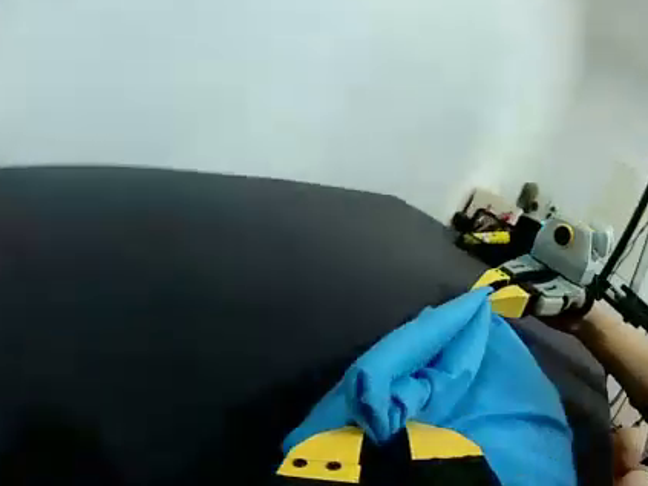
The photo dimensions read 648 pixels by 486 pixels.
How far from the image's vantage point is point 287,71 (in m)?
0.503

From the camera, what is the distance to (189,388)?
0.487 ft

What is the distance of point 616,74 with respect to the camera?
1473mm

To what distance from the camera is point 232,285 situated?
0.823ft

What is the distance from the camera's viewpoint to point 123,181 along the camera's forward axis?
0.358 meters

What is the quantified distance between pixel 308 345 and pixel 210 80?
420 mm

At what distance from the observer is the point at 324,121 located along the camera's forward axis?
2.032 ft

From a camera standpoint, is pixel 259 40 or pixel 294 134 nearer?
pixel 259 40

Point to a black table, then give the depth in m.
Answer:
(109, 327), 0.161 m

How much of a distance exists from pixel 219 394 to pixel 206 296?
0.088 m

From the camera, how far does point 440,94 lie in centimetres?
80.4

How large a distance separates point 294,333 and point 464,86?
947mm

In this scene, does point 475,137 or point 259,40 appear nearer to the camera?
point 259,40

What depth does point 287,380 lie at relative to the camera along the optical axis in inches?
7.08

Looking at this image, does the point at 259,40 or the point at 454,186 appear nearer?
the point at 259,40

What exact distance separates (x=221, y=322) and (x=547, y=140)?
238.4 centimetres

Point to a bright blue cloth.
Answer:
(469, 388)

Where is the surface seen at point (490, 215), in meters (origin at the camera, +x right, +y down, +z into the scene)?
(0.403, -0.076, 0.717)

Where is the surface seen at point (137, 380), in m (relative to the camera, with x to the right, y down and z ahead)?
(-0.101, 0.067, 0.138)
